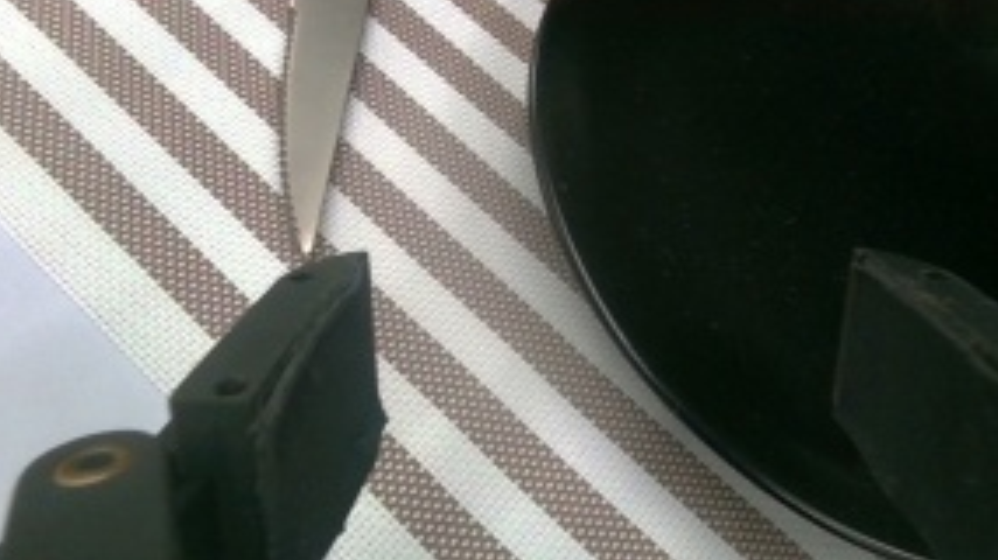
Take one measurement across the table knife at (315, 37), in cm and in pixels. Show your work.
Real span: about 1.8 cm
Opposite edges: (290, 32), (358, 46)
Apparent span = sqrt((358 - 290)^2 + (46 - 32)^2) = 69 px
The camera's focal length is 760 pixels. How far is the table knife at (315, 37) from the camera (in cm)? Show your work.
Depth = focal length * real span / apparent span = 760 * 1.8 / 69 = 19.8 cm
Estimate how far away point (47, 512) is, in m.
0.059
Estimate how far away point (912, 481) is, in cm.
8.6
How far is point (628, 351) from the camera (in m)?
0.154
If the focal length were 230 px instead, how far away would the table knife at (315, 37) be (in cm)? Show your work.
Depth = focal length * real span / apparent span = 230 * 1.8 / 69 = 6.0 cm
